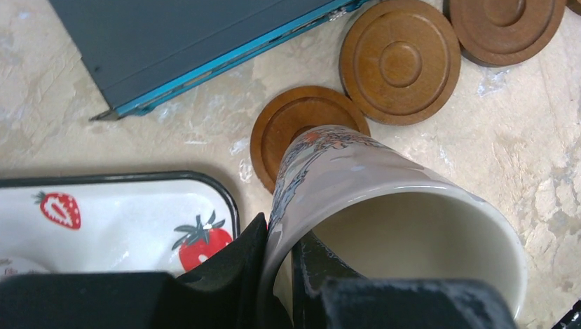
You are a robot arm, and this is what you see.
point (436, 267) depth value:
14 cm
point (494, 55) depth:
27 cm
depth reading for point (565, 16):
28 cm
point (497, 83) range from camera:
28 cm
point (320, 99) camera distance:
26 cm
point (431, 69) distance from lens:
27 cm
point (282, 113) observed depth:
26 cm
